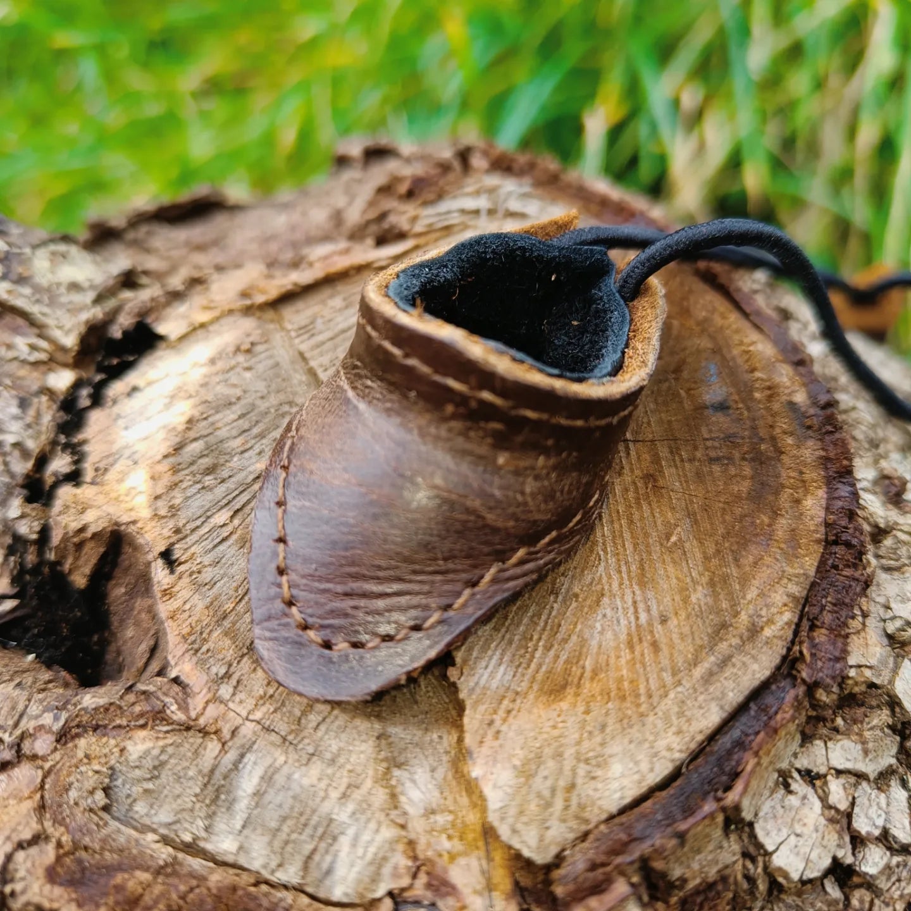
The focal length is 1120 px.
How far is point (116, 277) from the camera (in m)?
0.157
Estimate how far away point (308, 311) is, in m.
0.160
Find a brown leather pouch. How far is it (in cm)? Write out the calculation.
Pixel: (432, 480)
Edge pixels: (268, 670), (610, 265)
Span in pixels = sqrt((610 - 268)^2 + (670 - 265)^2) = 530 px
True span: about 6.0 cm
Depth = focal length * true span / span in pixels = 1120 * 6.0 / 530 = 12.7 cm
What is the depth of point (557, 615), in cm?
13.3
